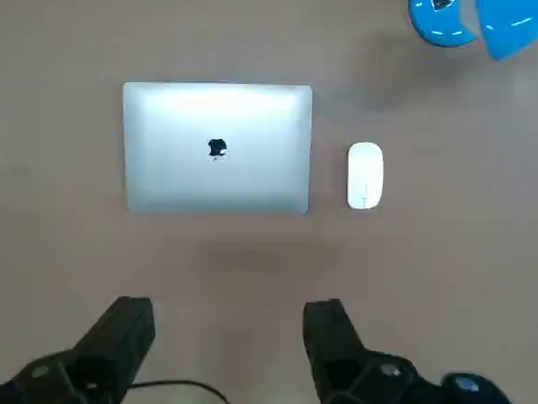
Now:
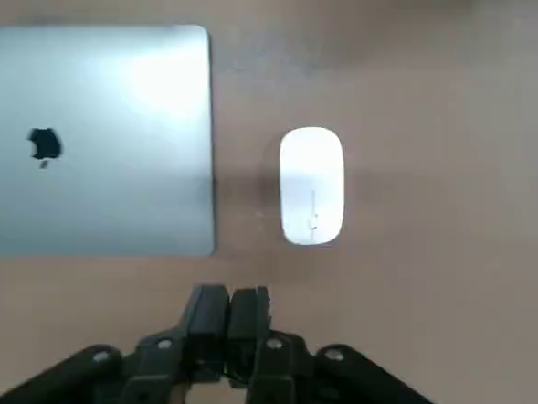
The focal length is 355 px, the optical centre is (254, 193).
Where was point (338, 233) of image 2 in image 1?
[377, 203]
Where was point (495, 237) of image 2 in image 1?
[467, 208]
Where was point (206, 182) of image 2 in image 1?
[306, 172]
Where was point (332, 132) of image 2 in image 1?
[377, 146]
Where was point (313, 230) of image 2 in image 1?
[365, 200]
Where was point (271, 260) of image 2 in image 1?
[338, 219]
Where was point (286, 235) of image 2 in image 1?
[349, 202]
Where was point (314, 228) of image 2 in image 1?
[365, 198]
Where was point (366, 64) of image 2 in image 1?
[397, 109]
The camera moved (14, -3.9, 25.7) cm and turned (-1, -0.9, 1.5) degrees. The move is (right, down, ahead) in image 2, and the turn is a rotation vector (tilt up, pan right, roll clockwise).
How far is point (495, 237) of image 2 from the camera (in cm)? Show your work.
Match in image 1: (467, 208)
Lens distortion: small
Corrected for the turn = (467, 208) rotated by (1, 0.9, -1.5) degrees = (475, 196)
Shift in y = 196 - 237 = -41 px
Pixels from centre = 196 - 193 = 3 px
Depth = (focal length × move down - pixels from centre × move ahead) / shift = (355 × (-3.9) - 3 × 25.7) / (-41) = (-1384.5 - 77.1) / (-41) = -1461.6 / (-41) = 35.6 cm
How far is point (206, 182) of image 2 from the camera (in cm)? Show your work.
Match in image 1: (306, 172)
Lens distortion: small
Corrected for the turn = (306, 172) rotated by (1, 0.9, -1.5) degrees = (311, 164)
Shift in x = 311 - 206 = 105 px
Pixels from centre = 311 - 254 = 57 px
Depth = (focal length × move right - pixels from centre × move ahead) / shift = (355 × 14 - 57 × 25.7) / 105 = (4970 - 1464.9) / 105 = 3505.1 / 105 = 33.4 cm
